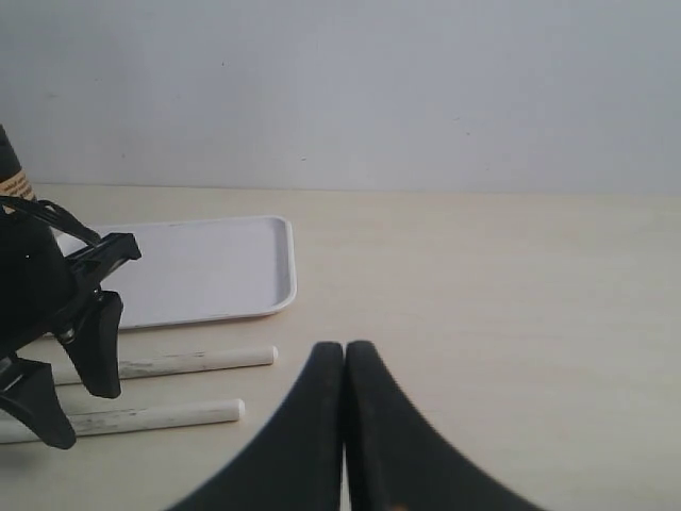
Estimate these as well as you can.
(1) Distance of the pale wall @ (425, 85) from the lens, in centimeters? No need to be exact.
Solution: In camera coordinates, the pale wall @ (425, 85) has a depth of 63 centimeters.
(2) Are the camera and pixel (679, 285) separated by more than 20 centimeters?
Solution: Yes.
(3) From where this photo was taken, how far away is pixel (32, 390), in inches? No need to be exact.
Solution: Pixel (32, 390) is at a depth of 11 inches.
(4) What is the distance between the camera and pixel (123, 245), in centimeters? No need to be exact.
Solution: In this image, the depth of pixel (123, 245) is roughly 36 centimeters.
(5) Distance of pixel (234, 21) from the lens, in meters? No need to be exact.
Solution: In this image, the depth of pixel (234, 21) is roughly 0.61 meters.
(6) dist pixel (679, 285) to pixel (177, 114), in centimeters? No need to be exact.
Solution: Pixel (177, 114) lies at a distance from pixel (679, 285) of about 60 centimeters.
